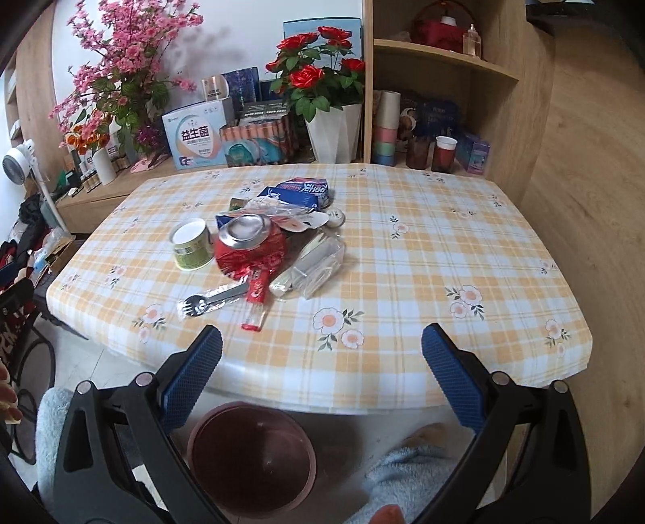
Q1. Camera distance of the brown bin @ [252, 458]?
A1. 493 mm

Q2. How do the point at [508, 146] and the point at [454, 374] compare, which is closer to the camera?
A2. the point at [454, 374]

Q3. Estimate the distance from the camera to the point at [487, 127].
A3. 611 mm

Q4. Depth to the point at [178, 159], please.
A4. 786 mm

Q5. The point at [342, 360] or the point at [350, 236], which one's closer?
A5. the point at [342, 360]

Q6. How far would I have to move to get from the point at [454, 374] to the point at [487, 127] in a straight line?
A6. 873 mm

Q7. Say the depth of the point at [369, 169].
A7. 629 mm

